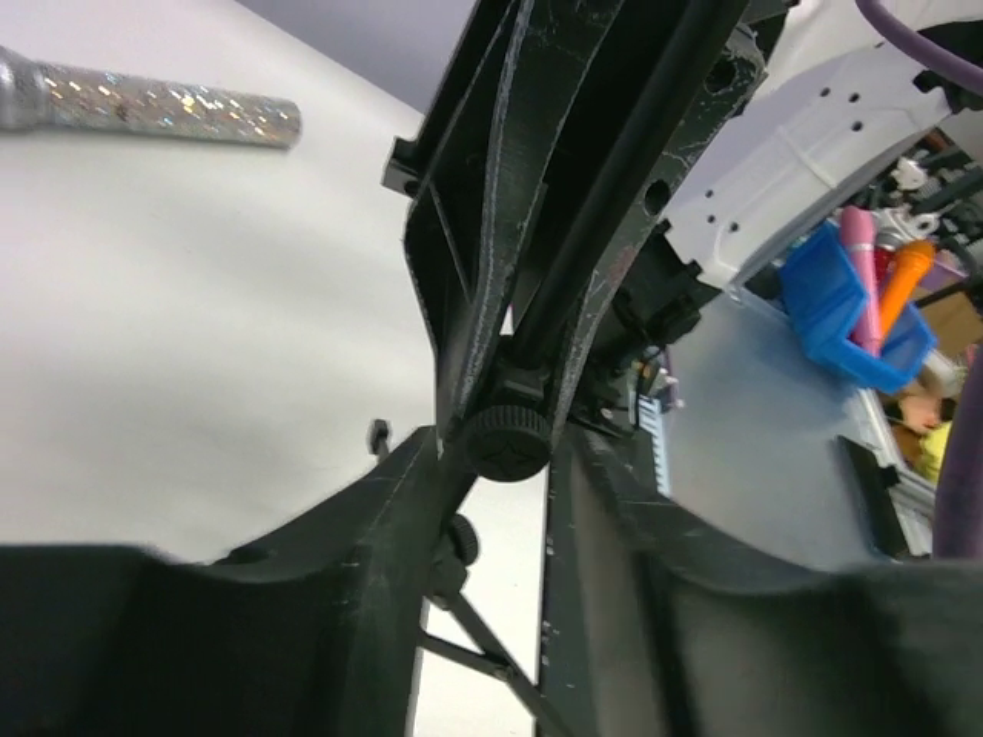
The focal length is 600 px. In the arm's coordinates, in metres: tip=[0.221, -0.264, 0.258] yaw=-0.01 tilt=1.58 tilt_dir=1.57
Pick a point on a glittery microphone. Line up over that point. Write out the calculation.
Glittery microphone: at (42, 92)
Spot straight below the gripper: (503, 446)
Gap right in the picture ≈ -0.244 m
Gap up in the picture ≈ 0.305 m
Picture right, in the arm's axes = (cos(yaw), sin(yaw)) = (cos(-0.01), sin(-0.01)) = (1.000, -0.010)
Picture up, in the arm's axes = (-sin(yaw), cos(yaw)) = (0.010, 1.000)
Move = gap right × picture right + gap up × picture up = -0.244 × (1.000, -0.010) + 0.305 × (0.010, 1.000) = (-0.241, 0.307) m
Target = tip + move = (0.221, -0.264) + (-0.241, 0.307) = (-0.020, 0.043) m
Distance to move = √((-0.241)² + 0.307²) = 0.390 m
Lined up already (within 0.02 m)? 0.390 ≥ 0.02, so no
